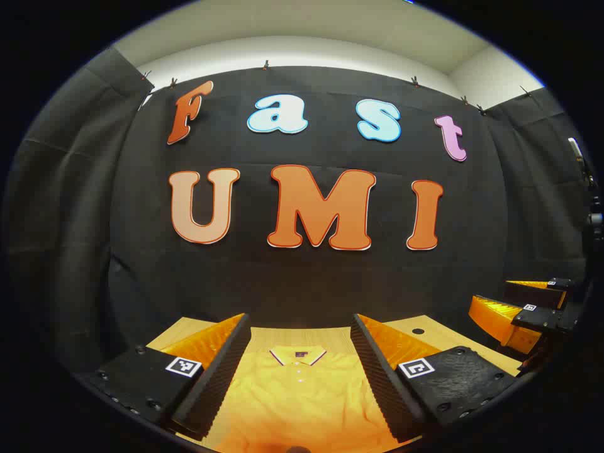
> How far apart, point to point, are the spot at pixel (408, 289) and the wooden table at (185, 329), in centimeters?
81.3 centimetres
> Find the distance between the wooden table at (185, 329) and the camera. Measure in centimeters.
53.4 centimetres
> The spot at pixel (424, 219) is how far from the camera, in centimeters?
61.7 centimetres
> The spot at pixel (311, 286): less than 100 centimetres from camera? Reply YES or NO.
YES
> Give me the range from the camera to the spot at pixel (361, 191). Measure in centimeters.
60.6 centimetres
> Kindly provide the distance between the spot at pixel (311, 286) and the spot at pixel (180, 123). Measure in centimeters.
85.3 centimetres
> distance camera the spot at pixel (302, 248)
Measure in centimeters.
59.8 centimetres
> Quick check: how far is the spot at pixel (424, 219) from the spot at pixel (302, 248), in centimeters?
44.5 centimetres
